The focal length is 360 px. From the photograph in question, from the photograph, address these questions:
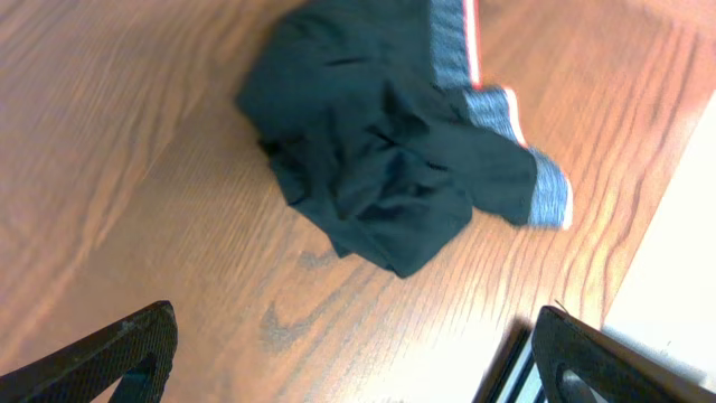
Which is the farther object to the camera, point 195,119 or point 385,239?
point 195,119

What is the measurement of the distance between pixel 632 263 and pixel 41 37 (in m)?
0.655

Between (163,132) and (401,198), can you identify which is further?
(163,132)

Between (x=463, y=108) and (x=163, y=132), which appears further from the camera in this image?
(x=163, y=132)

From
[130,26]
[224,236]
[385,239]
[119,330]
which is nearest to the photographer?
[119,330]

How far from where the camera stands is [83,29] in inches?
15.80

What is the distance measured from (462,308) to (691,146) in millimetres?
270

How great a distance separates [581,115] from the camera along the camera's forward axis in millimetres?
355

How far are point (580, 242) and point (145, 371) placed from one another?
361 mm

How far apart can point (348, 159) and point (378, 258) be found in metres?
0.093

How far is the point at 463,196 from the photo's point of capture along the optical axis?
1.039ft

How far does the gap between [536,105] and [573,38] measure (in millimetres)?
85

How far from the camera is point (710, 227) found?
1.093 feet

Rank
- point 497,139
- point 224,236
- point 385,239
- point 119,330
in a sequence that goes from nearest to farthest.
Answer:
point 119,330 < point 497,139 < point 385,239 < point 224,236

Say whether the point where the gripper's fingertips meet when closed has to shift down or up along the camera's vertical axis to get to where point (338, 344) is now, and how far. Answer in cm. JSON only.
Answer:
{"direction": "down", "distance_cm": 9.7}

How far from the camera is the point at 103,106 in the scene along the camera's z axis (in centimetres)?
38.4

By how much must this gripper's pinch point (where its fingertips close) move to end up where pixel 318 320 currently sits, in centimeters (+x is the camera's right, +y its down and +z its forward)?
(-3.3, 7.7, 24.1)

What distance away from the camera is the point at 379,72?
11.25 inches

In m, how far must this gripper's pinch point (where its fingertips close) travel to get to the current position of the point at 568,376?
0.051

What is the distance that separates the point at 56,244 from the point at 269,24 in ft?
1.033

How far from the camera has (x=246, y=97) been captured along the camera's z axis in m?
0.342

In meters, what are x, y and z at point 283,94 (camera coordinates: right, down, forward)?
(-0.063, -0.093, 0.321)

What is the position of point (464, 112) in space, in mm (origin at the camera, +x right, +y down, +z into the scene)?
(96, -76, 317)

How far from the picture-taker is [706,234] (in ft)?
1.090

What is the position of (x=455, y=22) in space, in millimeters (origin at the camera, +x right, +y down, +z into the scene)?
(105, -184, 375)

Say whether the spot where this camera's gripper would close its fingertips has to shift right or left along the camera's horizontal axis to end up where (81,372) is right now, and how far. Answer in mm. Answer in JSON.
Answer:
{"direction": "left", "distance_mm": 49}

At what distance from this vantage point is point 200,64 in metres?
0.387
